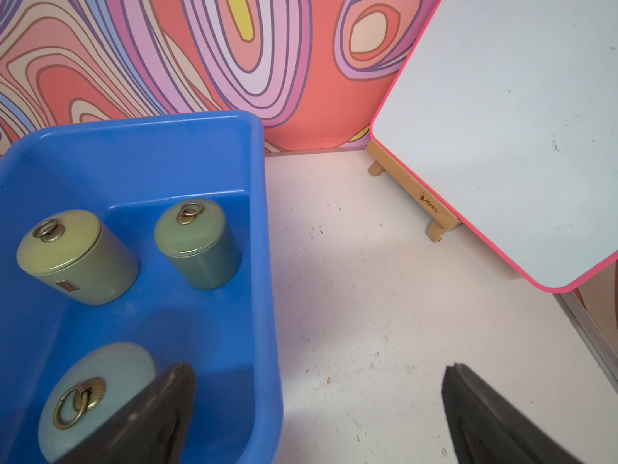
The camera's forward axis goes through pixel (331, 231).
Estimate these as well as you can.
Measured from the gripper fingertips, where does the lid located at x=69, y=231 sit? Use inches and the camera axes x right, y down, z forward, and give x, y, z.
(-11.0, -2.0, 7.5)
